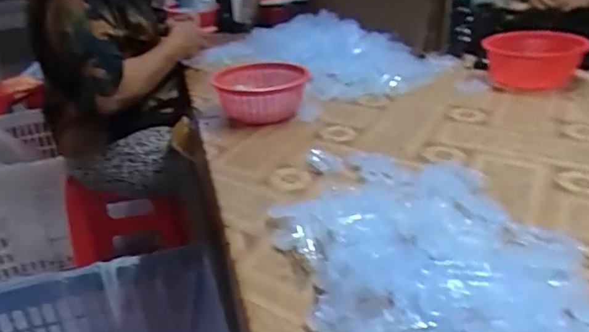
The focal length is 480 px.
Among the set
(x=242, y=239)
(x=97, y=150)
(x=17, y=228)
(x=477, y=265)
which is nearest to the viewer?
(x=477, y=265)

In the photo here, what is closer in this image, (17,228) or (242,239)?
(242,239)

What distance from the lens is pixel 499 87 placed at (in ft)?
3.21

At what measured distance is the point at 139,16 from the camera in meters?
1.26

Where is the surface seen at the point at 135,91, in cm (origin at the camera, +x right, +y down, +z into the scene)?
(-37.1, -17.6, 110.5)

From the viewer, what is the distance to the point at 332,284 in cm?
46.9

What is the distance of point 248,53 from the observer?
141.0 cm

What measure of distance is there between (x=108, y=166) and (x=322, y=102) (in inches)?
22.63

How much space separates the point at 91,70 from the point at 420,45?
0.75 metres

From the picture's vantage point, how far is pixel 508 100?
91.0 centimetres

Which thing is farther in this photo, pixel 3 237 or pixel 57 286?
pixel 3 237

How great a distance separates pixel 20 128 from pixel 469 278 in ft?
6.63

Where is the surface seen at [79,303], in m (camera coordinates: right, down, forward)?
(-0.472, 0.302, 1.034)

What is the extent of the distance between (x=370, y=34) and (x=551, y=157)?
24.10 inches

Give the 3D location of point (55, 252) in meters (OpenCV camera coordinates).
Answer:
(-0.880, 0.317, 1.724)

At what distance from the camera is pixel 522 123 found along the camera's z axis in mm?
820

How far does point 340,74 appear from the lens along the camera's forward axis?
1005 millimetres

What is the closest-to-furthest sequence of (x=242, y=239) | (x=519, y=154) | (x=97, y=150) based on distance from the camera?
1. (x=242, y=239)
2. (x=519, y=154)
3. (x=97, y=150)

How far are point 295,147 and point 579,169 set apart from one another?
1.317 ft

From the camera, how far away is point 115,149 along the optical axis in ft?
3.79

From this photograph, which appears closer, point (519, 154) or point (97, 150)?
point (519, 154)

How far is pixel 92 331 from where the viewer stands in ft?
3.54

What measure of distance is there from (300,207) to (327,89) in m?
0.46
